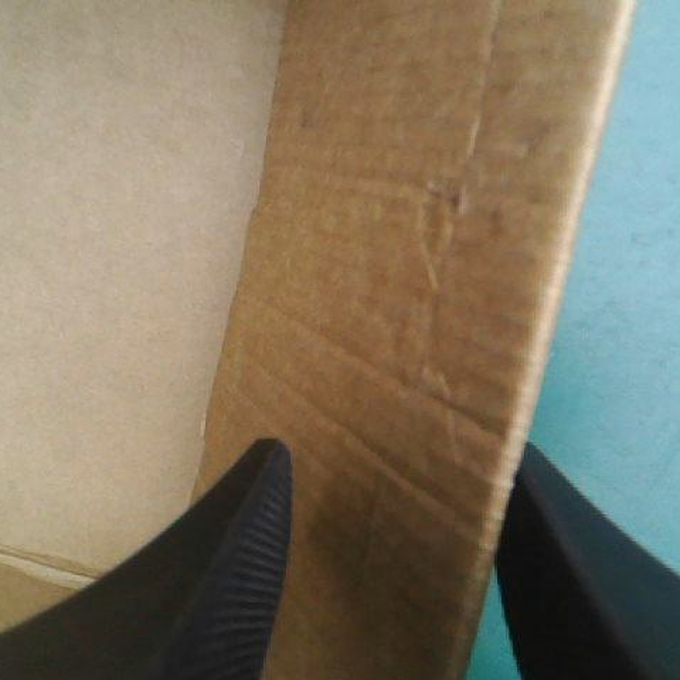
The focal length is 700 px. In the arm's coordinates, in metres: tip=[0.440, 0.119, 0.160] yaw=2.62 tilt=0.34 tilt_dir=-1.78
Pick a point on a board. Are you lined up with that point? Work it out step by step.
Board: pixel (401, 241)
Going straight down, the gripper lands at: (393, 491)
Gap right in the image ≈ 0.000 m
Gap up in the image ≈ 0.044 m
Image right, in the arm's axes = (cos(yaw), sin(yaw)) = (cos(2.62), sin(2.62)) = (-0.867, 0.498)
Image up, in the arm's axes = (-sin(yaw), cos(yaw)) = (-0.498, -0.867)
Move = gap right · image right + gap up · image up = 0.000 · (-0.867, 0.498) + 0.044 · (-0.498, -0.867) = (-0.022, -0.038) m
New position = tip + move = (0.440, 0.119) + (-0.022, -0.038) = (0.418, 0.081) m
Distance to move = √((-0.022)² + (-0.038)²) = 0.044 m
Lined up (within 0.02 m)? 0.044 ≥ 0.02, so no
